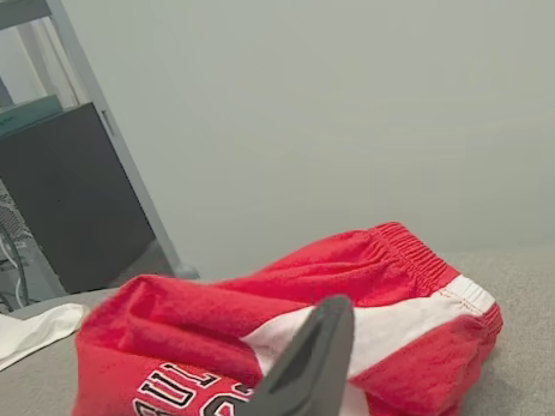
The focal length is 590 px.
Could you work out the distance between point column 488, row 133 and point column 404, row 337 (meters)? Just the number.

0.53

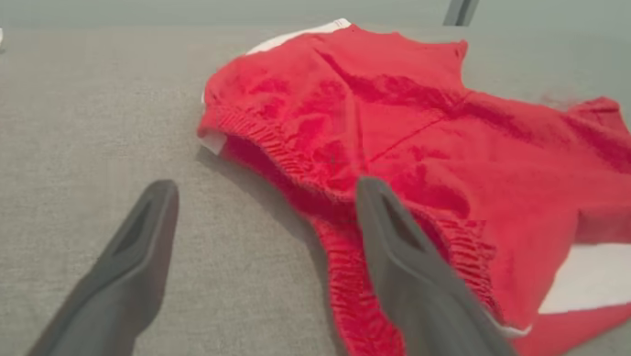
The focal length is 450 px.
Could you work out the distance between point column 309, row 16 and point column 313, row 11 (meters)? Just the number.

0.01

